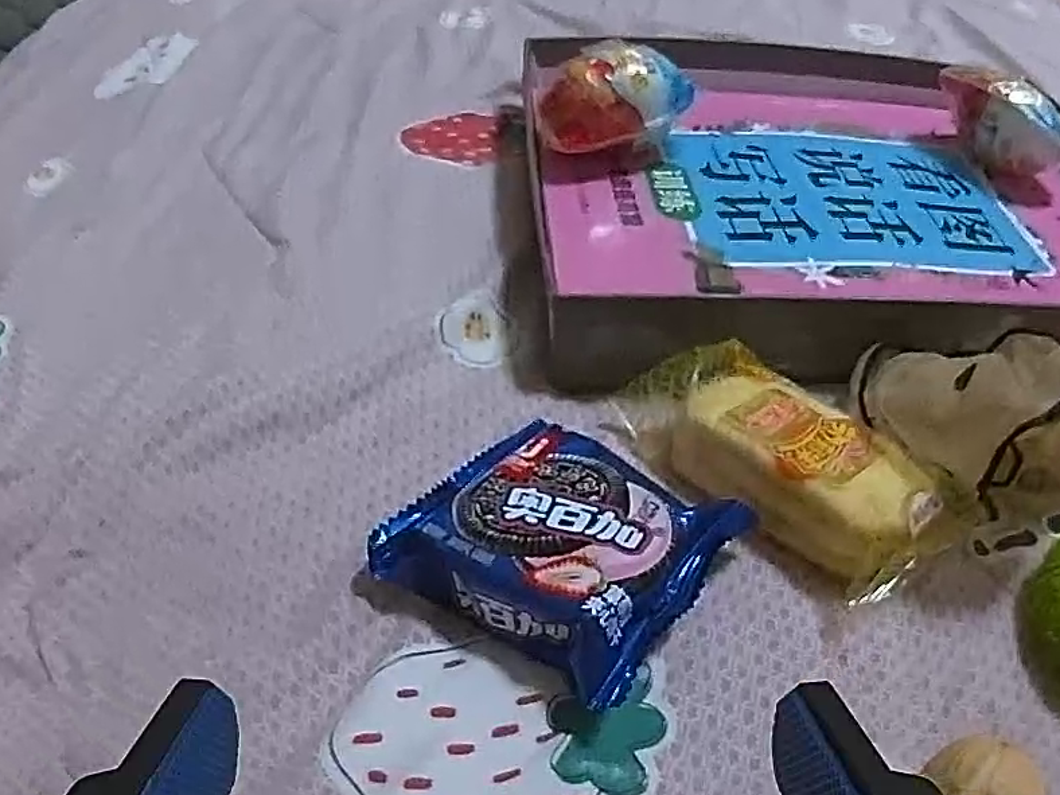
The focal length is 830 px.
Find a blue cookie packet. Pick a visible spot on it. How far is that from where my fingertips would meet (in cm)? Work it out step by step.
Where the fingertips would meet: pixel (511, 686), depth: about 13.1 cm
Blue cookie packet: pixel (561, 558), depth: about 18.5 cm
Ahead = object depth - fingertip depth = 18.5 - 13.1 = 5.4 cm
Right of the fingertips: about 1.1 cm
Down from the fingertips: about -1.5 cm
Distance = sqrt(ahead^2 + right^2 + down^2) = sqrt(5.4^2 + 1.1^2 + (-1.5)^2) = 5.7 cm
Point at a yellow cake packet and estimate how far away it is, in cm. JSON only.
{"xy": [797, 464], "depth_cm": 20.6}
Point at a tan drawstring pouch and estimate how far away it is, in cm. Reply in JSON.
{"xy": [998, 410], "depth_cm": 18.2}
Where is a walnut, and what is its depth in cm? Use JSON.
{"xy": [992, 787], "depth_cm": 14.6}
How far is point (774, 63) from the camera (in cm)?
40.0
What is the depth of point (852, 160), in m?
0.361
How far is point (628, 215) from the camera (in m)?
0.328
